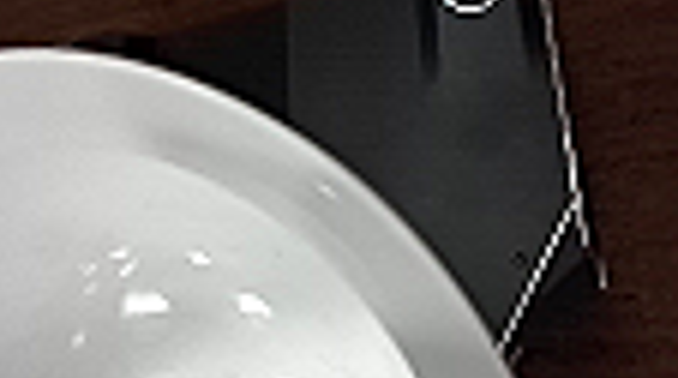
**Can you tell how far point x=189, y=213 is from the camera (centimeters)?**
Roughly 15.0 cm from the viewpoint.

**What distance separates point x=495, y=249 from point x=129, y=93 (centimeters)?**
I'd say 31.5 cm.

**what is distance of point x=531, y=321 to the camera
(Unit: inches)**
Roughly 15.1 in.

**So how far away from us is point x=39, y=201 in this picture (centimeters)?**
Approximately 15.2 cm.

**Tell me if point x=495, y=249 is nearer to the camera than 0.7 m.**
Yes

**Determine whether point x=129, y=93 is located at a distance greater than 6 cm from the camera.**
Yes

